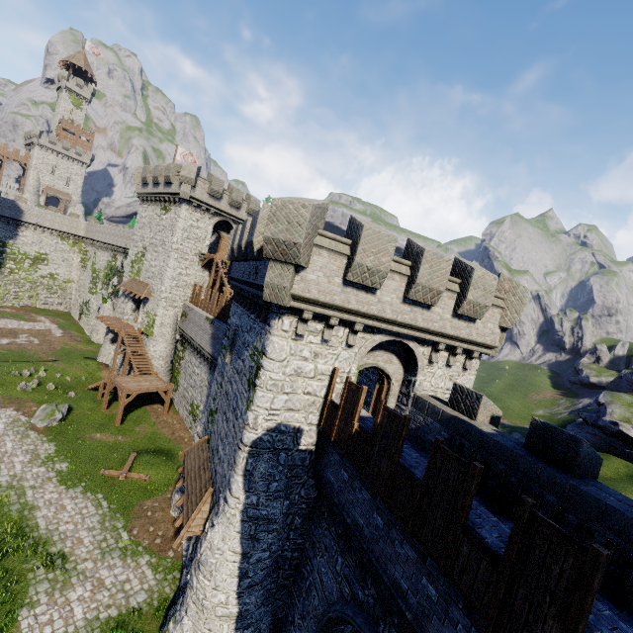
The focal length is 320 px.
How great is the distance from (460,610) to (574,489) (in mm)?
4162

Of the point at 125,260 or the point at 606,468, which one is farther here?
the point at 125,260

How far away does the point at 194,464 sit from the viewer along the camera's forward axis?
15516mm

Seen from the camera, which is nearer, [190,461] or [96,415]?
[190,461]

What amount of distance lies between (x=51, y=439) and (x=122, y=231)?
31321 mm

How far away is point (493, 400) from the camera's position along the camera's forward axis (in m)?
67.6

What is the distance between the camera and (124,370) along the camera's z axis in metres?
30.2

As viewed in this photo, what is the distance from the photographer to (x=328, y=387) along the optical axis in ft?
37.5

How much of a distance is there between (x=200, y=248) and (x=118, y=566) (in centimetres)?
2637

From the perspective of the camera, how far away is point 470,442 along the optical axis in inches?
403

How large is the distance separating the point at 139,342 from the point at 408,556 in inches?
1250

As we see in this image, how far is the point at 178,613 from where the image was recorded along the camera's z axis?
1143cm

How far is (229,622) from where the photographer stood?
10.7 m

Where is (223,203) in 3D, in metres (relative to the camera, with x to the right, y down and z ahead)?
(-9.85, -11.93, 33.34)

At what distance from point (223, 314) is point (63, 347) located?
27.8m

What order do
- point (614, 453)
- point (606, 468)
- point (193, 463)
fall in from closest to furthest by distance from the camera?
1. point (193, 463)
2. point (606, 468)
3. point (614, 453)

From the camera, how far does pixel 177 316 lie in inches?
1293

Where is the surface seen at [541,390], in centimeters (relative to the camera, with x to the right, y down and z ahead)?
(4910, 1608, 6906)

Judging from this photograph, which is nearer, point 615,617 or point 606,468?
point 615,617

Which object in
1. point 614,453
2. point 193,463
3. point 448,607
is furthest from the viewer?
point 614,453

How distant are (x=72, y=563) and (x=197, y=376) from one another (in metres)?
14.9

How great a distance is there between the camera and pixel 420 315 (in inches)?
471

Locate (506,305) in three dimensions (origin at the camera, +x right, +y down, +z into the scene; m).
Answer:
(8.14, -0.49, 13.52)
